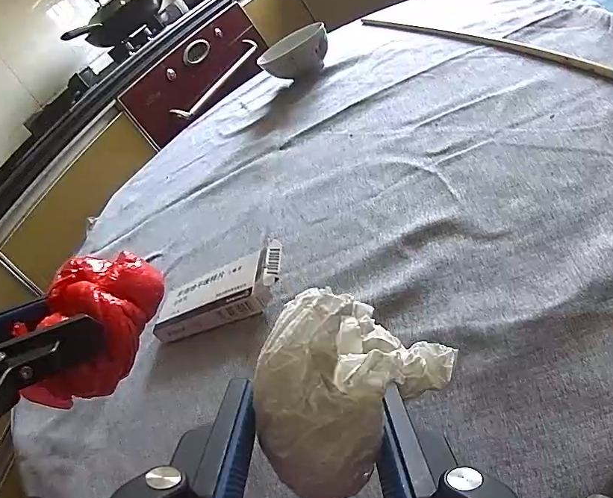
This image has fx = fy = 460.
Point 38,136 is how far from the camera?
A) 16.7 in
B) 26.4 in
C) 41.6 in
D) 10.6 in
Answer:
C
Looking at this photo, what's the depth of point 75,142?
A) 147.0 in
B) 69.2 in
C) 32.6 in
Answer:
C
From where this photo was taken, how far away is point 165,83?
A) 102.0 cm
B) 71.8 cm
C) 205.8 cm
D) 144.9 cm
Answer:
A
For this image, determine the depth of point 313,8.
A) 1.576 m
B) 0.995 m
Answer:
A
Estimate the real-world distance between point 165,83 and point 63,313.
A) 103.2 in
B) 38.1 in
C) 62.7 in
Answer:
B
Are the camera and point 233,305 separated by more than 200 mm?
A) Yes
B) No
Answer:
A
